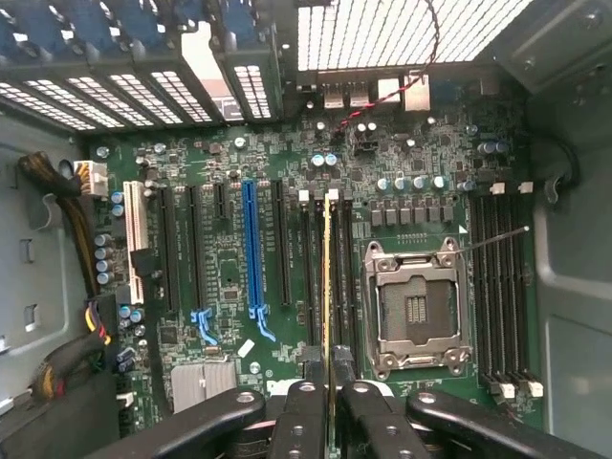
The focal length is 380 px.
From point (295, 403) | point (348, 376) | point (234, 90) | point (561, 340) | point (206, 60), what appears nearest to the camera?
point (295, 403)

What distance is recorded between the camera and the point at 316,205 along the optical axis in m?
0.268

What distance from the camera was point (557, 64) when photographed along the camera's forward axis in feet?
0.652

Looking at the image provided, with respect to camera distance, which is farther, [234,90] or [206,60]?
[234,90]

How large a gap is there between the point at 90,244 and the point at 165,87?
0.439 ft

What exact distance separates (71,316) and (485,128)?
12.68 inches

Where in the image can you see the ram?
(328,286)

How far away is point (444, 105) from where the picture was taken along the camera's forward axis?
10.91 inches

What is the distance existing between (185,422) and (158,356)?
0.666ft

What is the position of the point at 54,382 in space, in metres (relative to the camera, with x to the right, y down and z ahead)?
(-0.138, 0.082, 0.206)

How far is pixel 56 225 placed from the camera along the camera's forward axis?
23.8 cm

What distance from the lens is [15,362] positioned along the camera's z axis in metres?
0.202

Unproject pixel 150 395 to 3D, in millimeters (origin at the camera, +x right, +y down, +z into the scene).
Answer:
(-114, 119, 276)

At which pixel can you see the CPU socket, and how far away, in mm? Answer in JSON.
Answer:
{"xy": [416, 306], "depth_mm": 275}

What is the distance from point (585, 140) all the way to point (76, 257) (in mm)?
342

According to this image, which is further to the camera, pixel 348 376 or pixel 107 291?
pixel 107 291

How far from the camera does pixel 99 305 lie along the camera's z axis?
0.834 feet

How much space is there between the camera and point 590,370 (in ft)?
0.769

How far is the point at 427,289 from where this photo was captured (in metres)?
0.275
